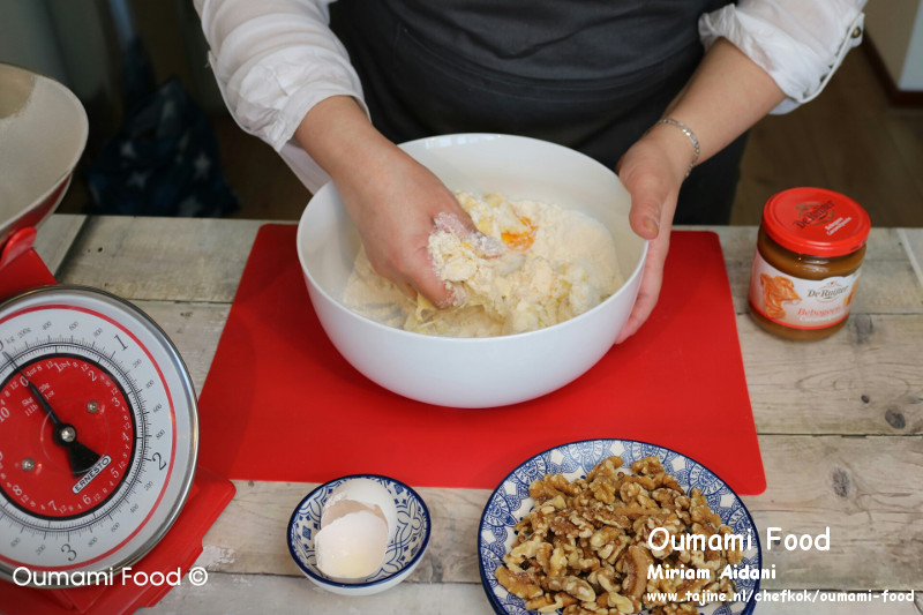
the blue and white plate seen at (x=579, y=465)_width ... 0.161 m
the white mixing bowl seen at (x=478, y=355)_width ... 0.209 m
the glass jar with red lid_width ... 0.072 m
the glass jar with red lid length estimate ... 0.106 m
the red cutting mat actual length ... 0.376 m
the walnut halves pile range from camera ... 0.766 m
the walnut halves pile actual length ... 0.134 m
the white mixing bowl seen at (x=478, y=355) depth value ... 0.814 m
